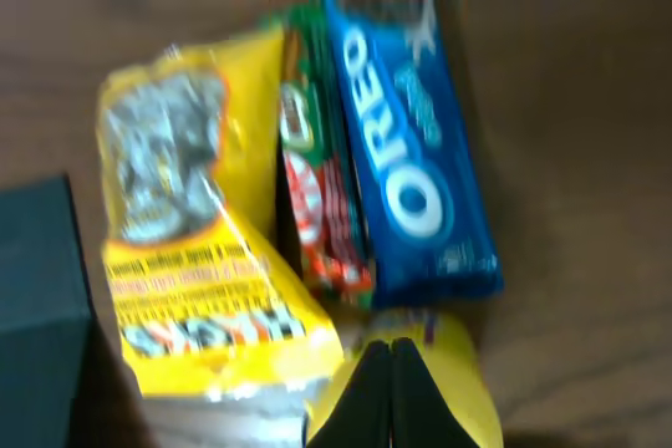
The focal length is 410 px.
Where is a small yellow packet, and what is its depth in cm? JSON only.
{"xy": [227, 327], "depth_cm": 17.6}
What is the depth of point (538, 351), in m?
0.190
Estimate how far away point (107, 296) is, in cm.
21.7
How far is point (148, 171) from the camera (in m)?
0.173
